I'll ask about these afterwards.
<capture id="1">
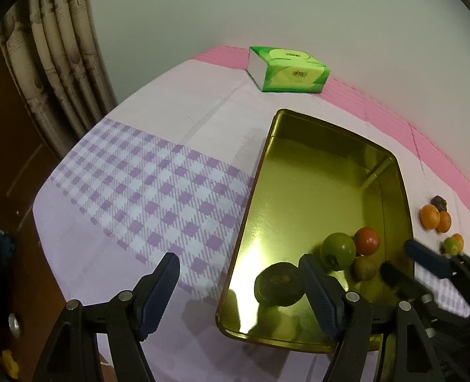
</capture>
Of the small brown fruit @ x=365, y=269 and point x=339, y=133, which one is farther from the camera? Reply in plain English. Point x=339, y=133 is the farther one.
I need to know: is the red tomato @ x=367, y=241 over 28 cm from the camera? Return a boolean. False
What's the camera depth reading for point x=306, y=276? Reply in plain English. Around 9.4 cm.
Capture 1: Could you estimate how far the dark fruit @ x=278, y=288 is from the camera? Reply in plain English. 13.6 cm from the camera.
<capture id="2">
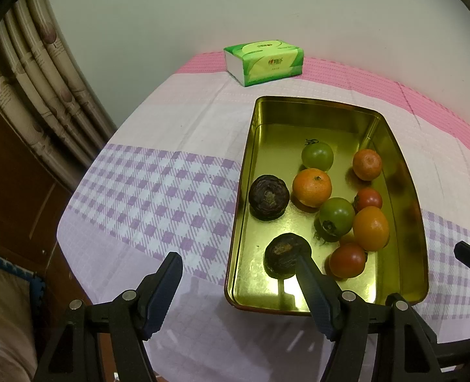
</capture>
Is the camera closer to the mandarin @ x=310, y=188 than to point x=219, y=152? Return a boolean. True
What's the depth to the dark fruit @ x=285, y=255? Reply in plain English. Depth: 14.9 cm.
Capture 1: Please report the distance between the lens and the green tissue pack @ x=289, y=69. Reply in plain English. It's roughly 28.7 cm from the lens.
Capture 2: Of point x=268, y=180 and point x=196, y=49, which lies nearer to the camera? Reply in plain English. Point x=268, y=180 is nearer.
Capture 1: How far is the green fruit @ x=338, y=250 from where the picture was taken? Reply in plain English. It's about 15.0 cm away.
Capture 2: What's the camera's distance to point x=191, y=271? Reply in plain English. It's about 17.8 cm away.
